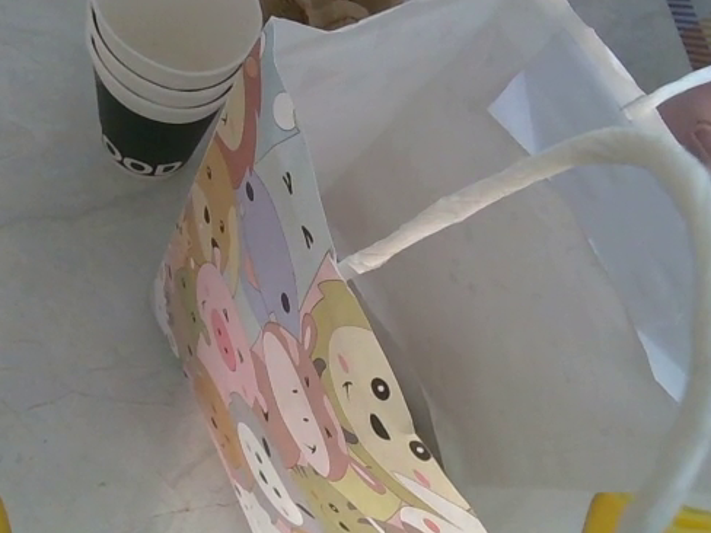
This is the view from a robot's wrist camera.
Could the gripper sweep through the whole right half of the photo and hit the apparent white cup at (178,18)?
No.

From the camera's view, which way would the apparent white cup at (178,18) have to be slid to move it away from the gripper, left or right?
Left.

